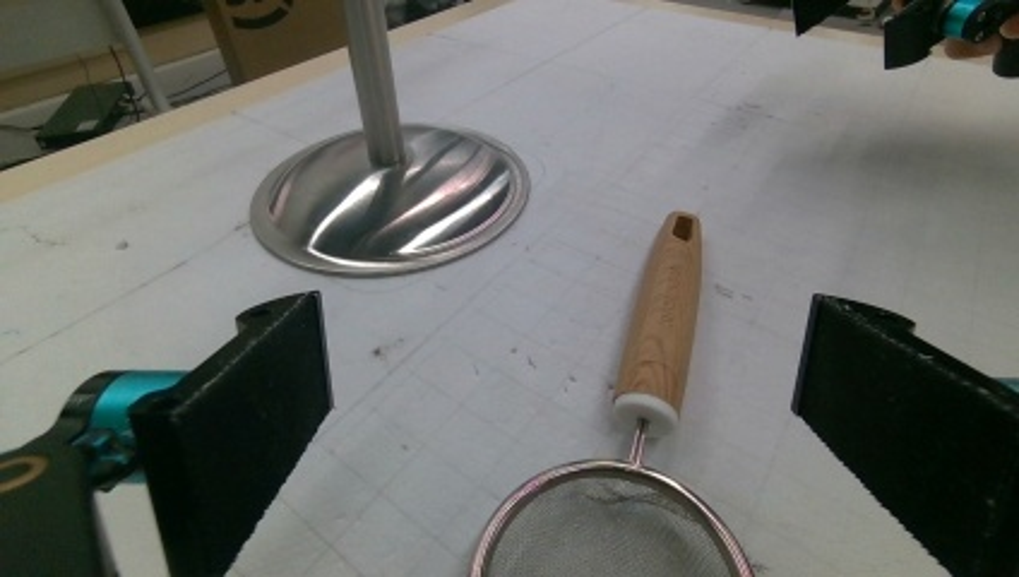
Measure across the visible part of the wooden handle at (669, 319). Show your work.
True size ~ 2.2 cm
Edge pixels: (634, 312), (695, 325)
Apparent size = sqrt((695 - 634)**2 + (325 - 312)**2) = 62 px
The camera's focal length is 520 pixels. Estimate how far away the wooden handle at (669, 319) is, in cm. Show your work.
Distance = focal length * true size / apparent size = 520 * 2.2 / 62 = 18.5 cm
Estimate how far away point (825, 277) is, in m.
0.232
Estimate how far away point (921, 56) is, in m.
0.223
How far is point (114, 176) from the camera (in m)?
0.302
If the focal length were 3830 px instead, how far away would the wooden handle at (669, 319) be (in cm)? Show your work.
Distance = focal length * true size / apparent size = 3830 * 2.2 / 62 = 135.9 cm
